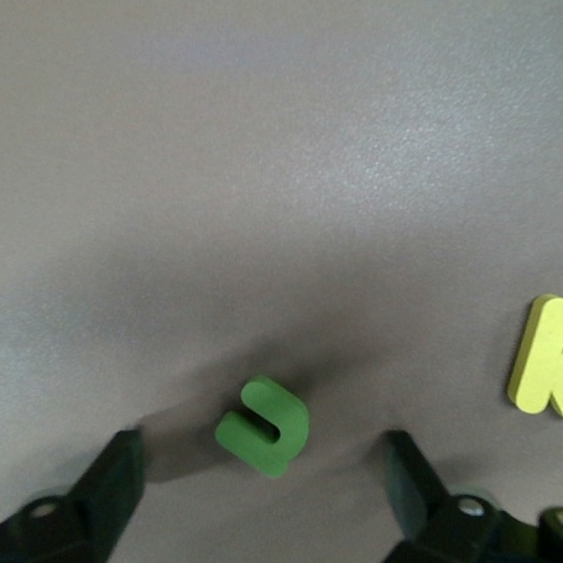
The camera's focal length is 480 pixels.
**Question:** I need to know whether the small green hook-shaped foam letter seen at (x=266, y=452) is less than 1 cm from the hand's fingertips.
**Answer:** no

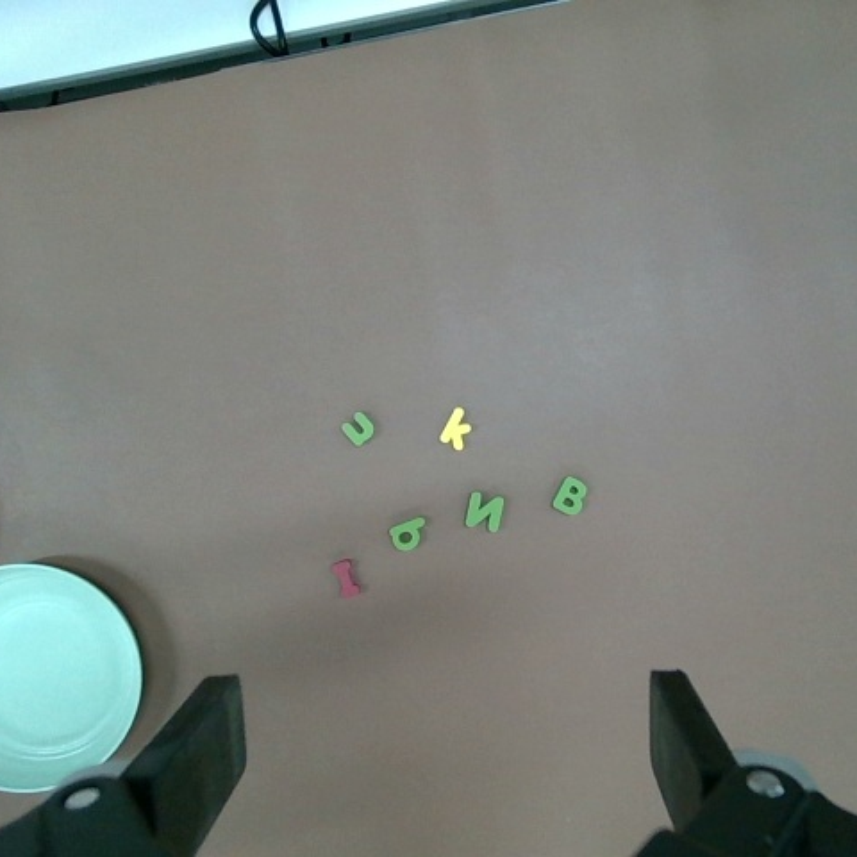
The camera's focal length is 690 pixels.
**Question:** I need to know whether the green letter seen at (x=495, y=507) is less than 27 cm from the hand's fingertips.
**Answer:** no

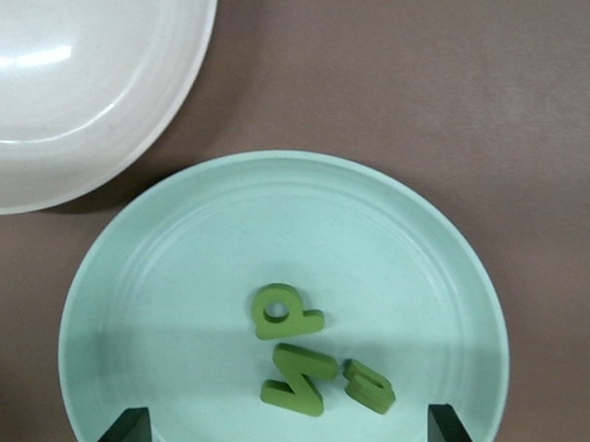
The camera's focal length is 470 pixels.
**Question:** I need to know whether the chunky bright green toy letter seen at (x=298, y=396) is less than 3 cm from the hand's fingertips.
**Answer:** no

